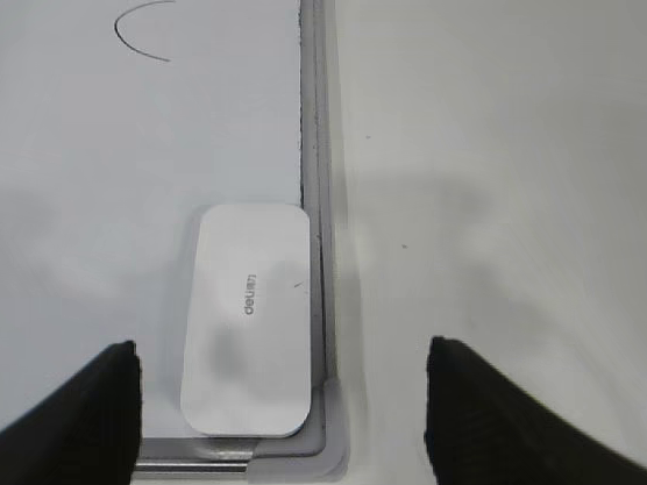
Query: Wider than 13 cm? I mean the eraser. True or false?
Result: false
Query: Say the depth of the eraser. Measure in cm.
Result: around 27.3 cm
